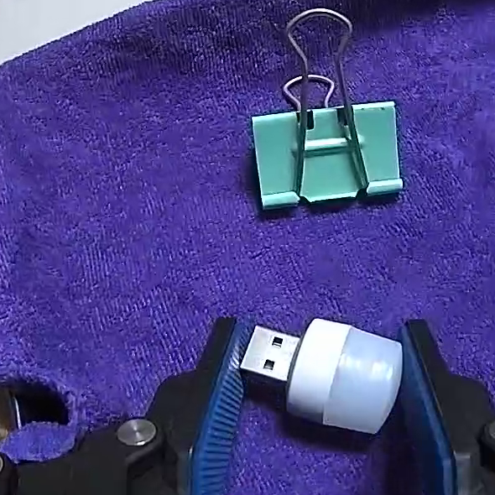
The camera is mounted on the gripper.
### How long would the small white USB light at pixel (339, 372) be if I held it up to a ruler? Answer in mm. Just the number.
33

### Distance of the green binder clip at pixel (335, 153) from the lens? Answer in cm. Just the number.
14.5

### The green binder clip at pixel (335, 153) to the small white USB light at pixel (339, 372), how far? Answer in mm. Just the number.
65

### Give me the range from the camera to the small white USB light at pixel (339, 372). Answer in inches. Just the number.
4.0

